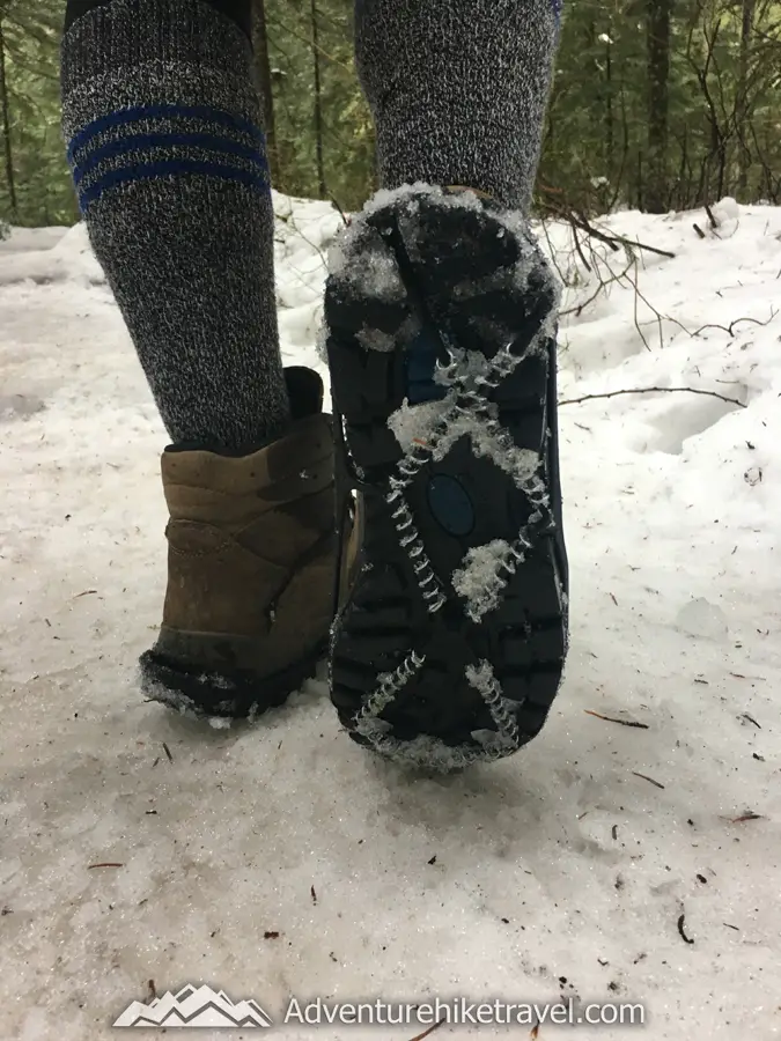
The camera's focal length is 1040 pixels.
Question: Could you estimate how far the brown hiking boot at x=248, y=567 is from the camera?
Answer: 21.9 inches

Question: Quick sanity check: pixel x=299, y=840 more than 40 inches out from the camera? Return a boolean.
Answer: false

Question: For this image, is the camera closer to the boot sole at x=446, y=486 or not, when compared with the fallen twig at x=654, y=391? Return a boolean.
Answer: true

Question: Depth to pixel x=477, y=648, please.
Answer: 17.8 inches

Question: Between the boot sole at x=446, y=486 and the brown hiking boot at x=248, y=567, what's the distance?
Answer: 6.2 inches

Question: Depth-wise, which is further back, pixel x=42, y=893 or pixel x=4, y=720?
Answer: pixel x=4, y=720

